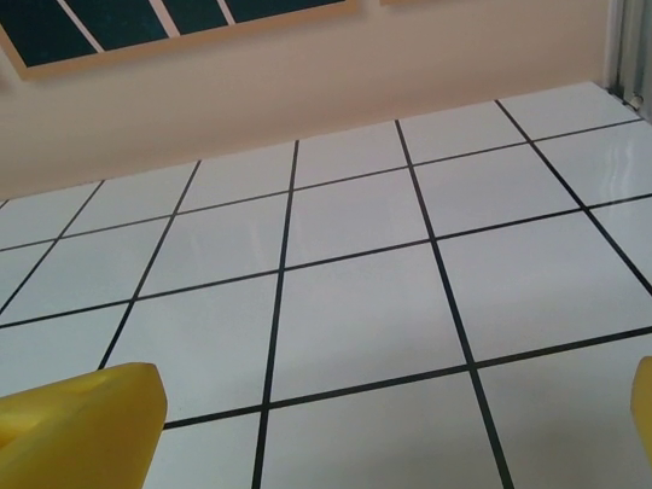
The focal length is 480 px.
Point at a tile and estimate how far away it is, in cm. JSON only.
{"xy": [413, 437], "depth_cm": 20.1}
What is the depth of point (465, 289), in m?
0.267
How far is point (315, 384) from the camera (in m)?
0.232
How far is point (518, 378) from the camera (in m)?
0.215
